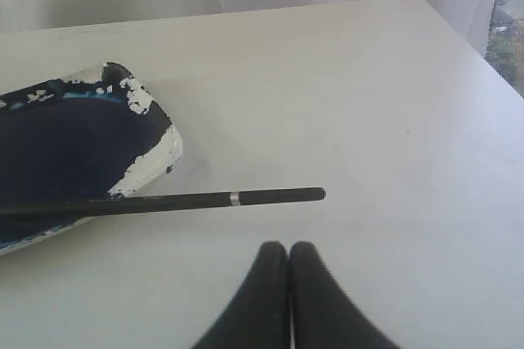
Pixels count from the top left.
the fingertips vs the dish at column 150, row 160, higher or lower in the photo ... lower
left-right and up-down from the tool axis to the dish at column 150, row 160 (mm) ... 107 left, then 73 down
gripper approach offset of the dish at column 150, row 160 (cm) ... 27.5
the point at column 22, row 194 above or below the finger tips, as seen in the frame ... above
